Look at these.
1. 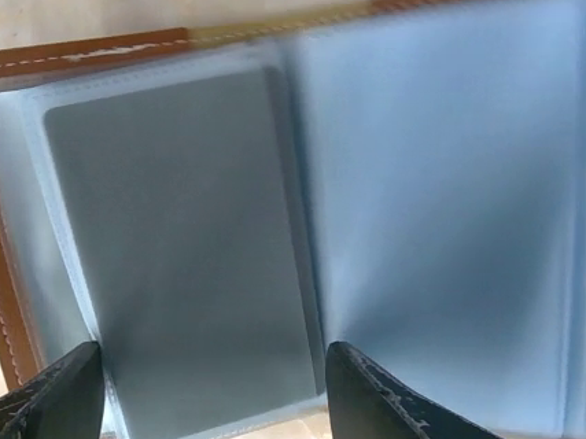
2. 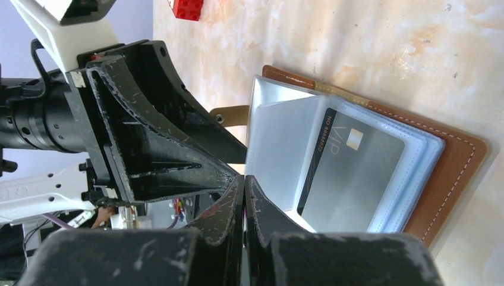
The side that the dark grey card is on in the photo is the right.
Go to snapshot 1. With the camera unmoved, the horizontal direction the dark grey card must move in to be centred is right.
